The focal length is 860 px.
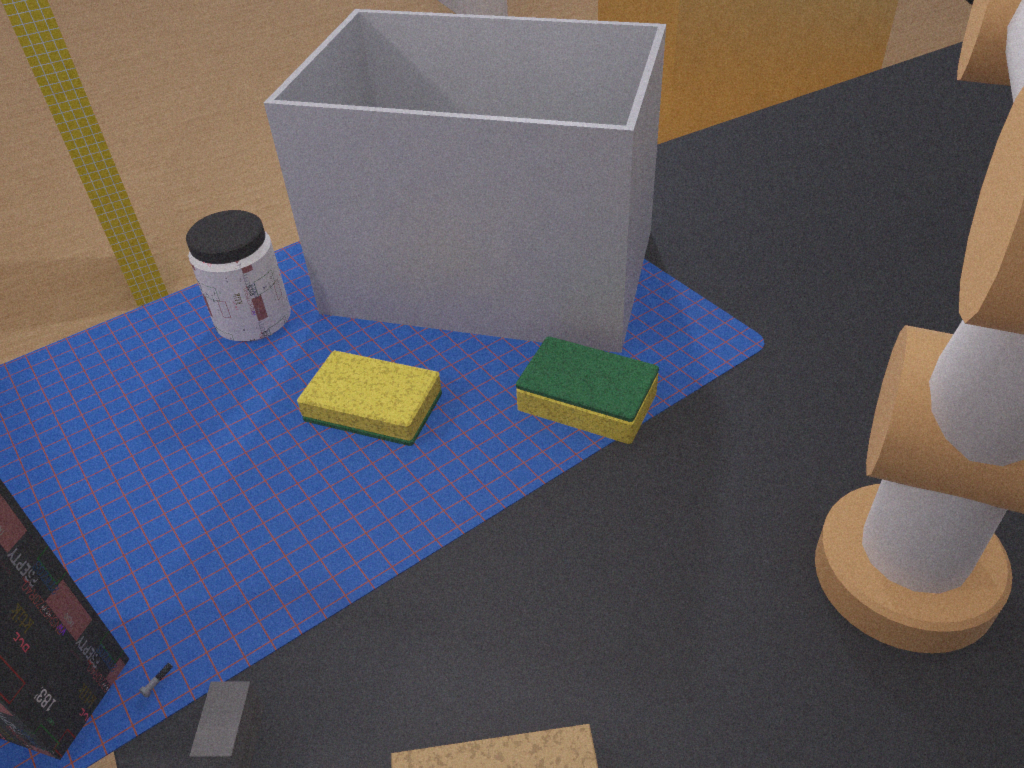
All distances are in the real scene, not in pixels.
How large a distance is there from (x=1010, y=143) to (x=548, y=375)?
440 mm

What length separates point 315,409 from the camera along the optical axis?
723 mm

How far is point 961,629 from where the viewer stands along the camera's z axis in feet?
1.77

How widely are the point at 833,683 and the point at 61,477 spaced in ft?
2.00

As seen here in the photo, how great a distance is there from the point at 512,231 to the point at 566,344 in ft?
0.35

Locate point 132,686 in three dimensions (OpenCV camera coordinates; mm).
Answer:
(-252, 201, 571)

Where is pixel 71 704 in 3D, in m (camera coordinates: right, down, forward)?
(-0.276, 0.201, 0.538)

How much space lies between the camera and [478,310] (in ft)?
2.60

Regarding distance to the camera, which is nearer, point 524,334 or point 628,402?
point 628,402

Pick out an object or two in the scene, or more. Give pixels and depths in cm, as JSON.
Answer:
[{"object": "sponge", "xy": [371, 397], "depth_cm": 72.1}]

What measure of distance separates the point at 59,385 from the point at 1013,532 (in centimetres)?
80.6

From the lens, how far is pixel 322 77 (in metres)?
0.77

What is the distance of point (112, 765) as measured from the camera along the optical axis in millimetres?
1231

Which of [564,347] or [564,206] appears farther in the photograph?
[564,347]

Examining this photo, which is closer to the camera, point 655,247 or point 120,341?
point 120,341

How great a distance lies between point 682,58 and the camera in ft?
6.96

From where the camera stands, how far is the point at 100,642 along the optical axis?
553mm

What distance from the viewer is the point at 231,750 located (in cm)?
50.1
